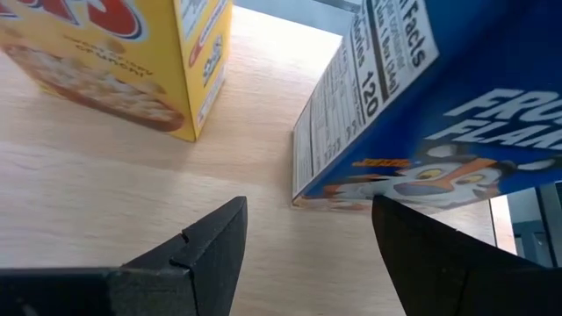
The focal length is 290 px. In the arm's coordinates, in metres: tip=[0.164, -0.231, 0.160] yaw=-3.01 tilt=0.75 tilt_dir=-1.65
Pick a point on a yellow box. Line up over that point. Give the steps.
Yellow box: at (115, 53)
Where the gripper would land: (297, 218)
Error right in the picture ≈ -0.069 m
Error up in the picture ≈ 0.035 m
Picture right, in the arm's axes = (cos(yaw), sin(yaw)) = (cos(-3.01), sin(-3.01)) = (-0.991, -0.131)
Picture up, in the arm's axes = (-sin(yaw), cos(yaw)) = (0.131, -0.991)
Move = error right × picture right + error up × picture up = -0.069 × (-0.991, -0.131) + 0.035 × (0.131, -0.991) = (0.073, -0.026) m
Target = tip + move = (0.164, -0.231) + (0.073, -0.026) = (0.237, -0.257) m
Distance to move = √(0.073² + (-0.026)²) = 0.077 m
Lined up before the move (within 0.02 m)? 0.077 ≥ 0.02, so no
